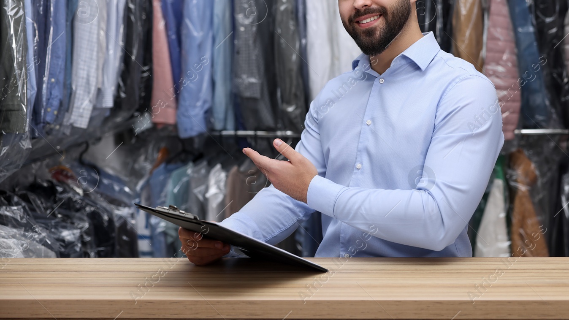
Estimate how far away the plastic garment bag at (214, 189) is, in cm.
228.1
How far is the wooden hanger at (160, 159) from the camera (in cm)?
254.3
